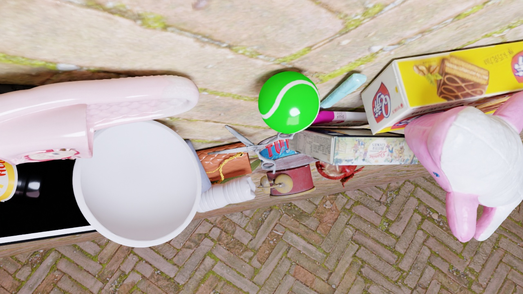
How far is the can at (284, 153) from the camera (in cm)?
70.8
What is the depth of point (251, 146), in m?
0.598
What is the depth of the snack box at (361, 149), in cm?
57.3
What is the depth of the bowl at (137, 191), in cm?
44.0
